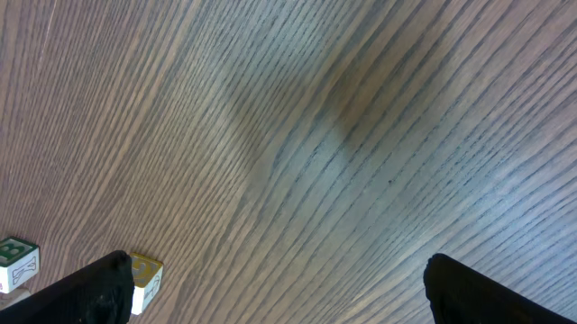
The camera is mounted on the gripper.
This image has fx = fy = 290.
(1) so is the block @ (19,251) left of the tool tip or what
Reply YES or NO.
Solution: YES
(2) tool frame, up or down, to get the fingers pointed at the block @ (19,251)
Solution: down
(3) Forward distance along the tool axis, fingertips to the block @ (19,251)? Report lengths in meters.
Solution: 0.127 meters
